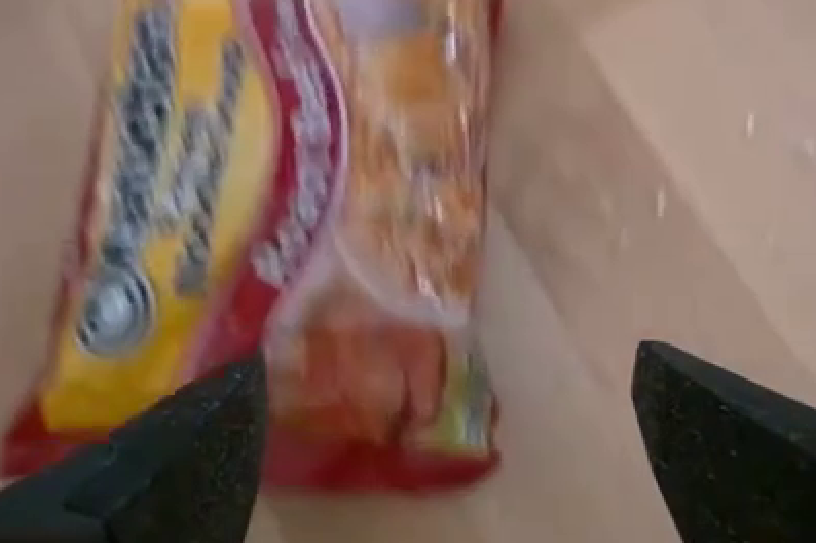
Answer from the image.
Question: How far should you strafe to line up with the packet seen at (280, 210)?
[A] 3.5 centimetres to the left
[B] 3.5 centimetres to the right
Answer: A

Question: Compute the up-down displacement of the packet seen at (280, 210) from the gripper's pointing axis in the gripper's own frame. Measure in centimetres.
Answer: 1.5 centimetres up

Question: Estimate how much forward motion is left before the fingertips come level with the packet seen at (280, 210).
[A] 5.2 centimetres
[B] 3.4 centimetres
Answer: A

